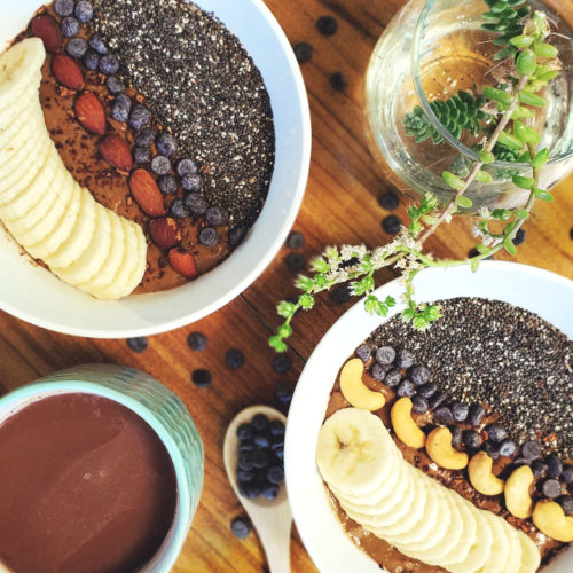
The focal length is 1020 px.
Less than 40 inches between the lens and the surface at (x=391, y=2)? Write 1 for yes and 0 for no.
1
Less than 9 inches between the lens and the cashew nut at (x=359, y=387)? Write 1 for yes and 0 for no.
0
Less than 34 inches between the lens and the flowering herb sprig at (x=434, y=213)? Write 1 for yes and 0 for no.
1
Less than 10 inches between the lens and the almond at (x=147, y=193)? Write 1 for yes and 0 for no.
0
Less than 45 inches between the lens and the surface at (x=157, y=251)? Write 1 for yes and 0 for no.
1
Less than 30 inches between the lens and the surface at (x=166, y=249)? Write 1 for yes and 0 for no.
1
